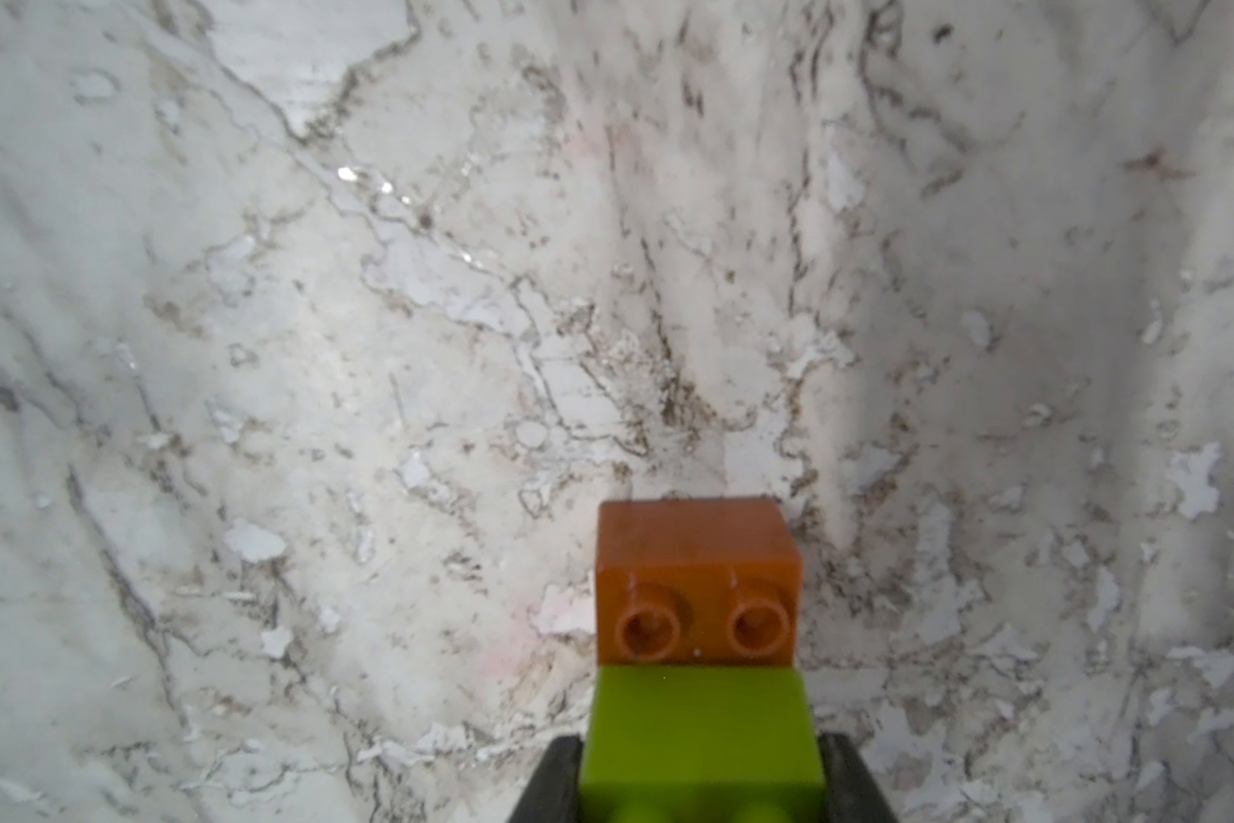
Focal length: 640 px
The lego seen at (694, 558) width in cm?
3.0
